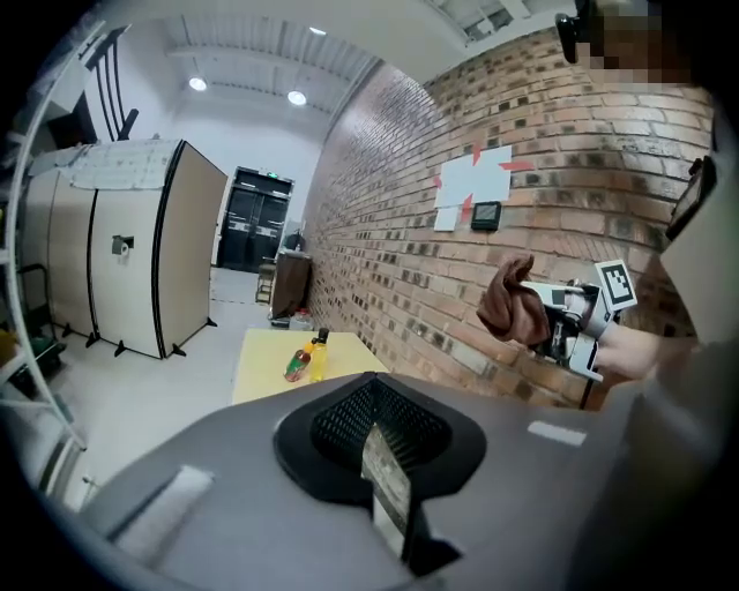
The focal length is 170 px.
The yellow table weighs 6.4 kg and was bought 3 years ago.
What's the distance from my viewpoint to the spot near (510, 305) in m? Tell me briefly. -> The camera is 0.20 meters from the spot near (510, 305).
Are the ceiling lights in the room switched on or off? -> The ceiling lights are switched on.
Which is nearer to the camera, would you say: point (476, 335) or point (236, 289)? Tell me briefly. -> Looks like point (476, 335).
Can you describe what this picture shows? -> A fisheye view of a room with a brick wall, a yellow table with bottles on it, beige partition panels, a dark door at the back, and a hand-held gripper with a square marker holding a brown cloth on the right.
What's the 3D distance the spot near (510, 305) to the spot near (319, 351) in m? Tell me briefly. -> That's roughly 0.54 meters.
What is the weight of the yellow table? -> 6.4 kg
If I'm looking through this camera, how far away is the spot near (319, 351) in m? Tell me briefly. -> Looks like 0.55 meters.
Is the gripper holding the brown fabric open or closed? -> Closed on the fabric
